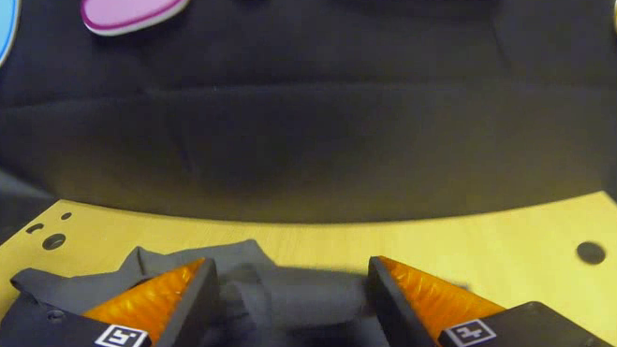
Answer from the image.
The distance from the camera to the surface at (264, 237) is 41.0 centimetres.
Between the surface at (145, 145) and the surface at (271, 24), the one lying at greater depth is the surface at (145, 145).
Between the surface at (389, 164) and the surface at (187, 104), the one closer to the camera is the surface at (187, 104).
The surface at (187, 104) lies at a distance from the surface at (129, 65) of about 7.6 centimetres.
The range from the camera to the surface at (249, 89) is 25.3 centimetres.
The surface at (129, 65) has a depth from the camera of 23.5 centimetres.
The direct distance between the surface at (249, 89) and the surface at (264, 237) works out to 24.5 centimetres.
